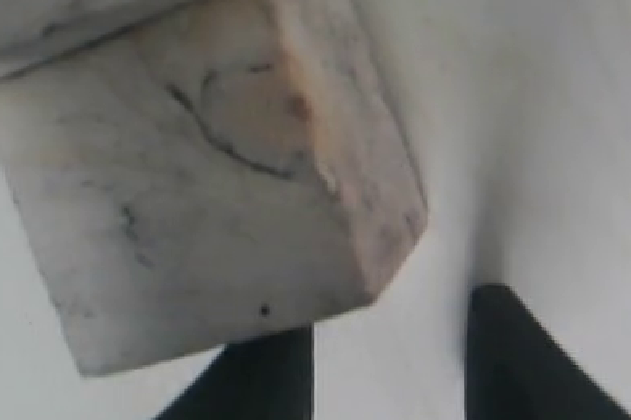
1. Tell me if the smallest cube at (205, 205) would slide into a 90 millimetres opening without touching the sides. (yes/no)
yes
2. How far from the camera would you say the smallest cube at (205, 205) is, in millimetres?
I'd say 86 millimetres.
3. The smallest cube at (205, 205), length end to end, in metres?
About 0.053 metres.
